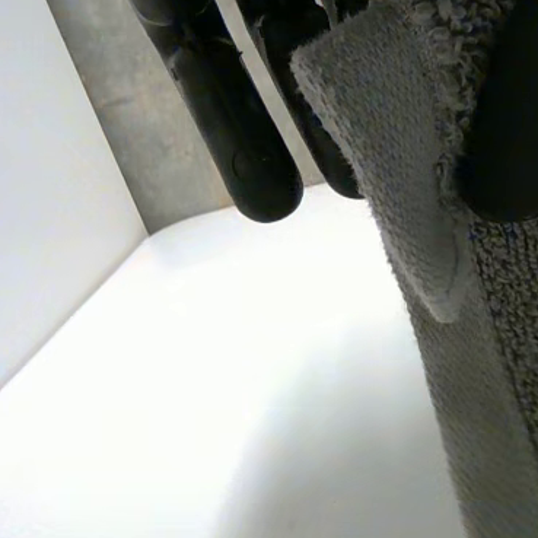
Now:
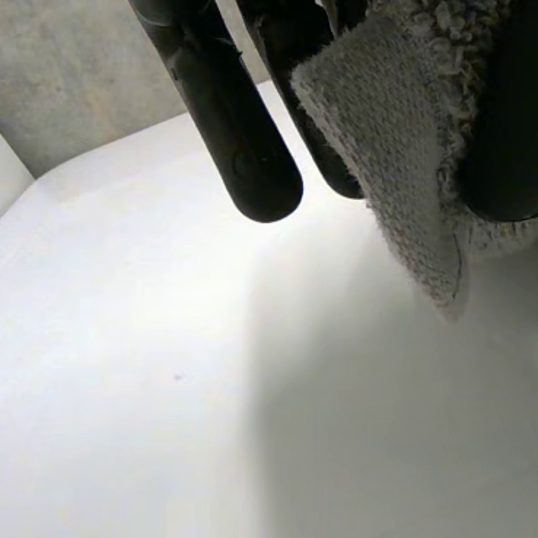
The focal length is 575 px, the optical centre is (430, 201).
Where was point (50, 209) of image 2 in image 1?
[161, 272]
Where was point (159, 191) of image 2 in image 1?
[271, 277]
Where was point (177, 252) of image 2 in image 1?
[289, 357]
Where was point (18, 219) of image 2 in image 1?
[130, 277]
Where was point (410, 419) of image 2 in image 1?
out of view
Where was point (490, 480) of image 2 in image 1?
out of view
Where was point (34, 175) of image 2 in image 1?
[149, 231]
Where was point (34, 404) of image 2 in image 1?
[133, 515]
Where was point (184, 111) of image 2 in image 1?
hidden
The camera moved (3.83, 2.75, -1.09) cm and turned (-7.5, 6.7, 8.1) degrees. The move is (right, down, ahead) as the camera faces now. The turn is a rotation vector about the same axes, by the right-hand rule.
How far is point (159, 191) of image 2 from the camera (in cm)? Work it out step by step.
In image 1: (271, 277)
Lens distortion: small
Corrected for the turn = (271, 277) rotated by (7.5, -6.7, -8.1) degrees = (206, 230)
Disparity in x = 206 − 159 = 47 px
Pixels from centre = 206 − 430 = -224 px
Depth = (focal length × move right − pixels from centre × move ahead) / disparity = (575 × 3.83 − (-224) × (-1.09)) / 47 = (2202.25 − 244.16) / 47 = 1958.09 / 47 = 41.7 cm
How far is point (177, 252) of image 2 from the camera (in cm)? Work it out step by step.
In image 1: (289, 357)
Lens distortion: small
Corrected for the turn = (289, 357) rotated by (7.5, -6.7, -8.1) degrees = (239, 305)
Disparity in x = 239 − 177 = 62 px
Pixels from centre = 239 − 430 = -191 px
Depth = (focal length × move right − pixels from centre × move ahead) / disparity = (575 × 3.83 − (-191) × (-1.09)) / 62 = (2202.25 − 208.19) / 62 = 1994.06 / 62 = 32.2 cm
